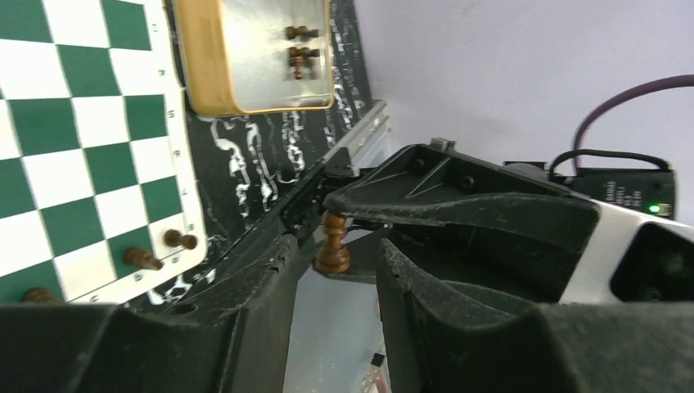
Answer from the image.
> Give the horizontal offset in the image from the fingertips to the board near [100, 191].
Estimate: 7.4 in to the left.
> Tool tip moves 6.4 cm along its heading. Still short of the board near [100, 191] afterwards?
yes
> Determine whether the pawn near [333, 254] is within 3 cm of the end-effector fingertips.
yes
